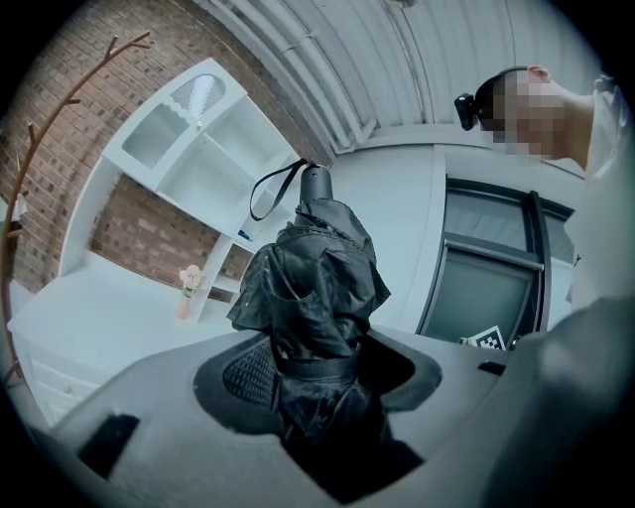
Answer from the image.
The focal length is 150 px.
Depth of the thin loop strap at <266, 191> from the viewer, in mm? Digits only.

781

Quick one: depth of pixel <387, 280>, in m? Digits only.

0.83

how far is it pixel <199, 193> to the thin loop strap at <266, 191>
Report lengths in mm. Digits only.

386

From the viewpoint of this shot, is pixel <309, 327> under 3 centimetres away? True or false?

false

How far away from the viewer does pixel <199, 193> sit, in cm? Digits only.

68

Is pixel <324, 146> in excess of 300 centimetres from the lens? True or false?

false

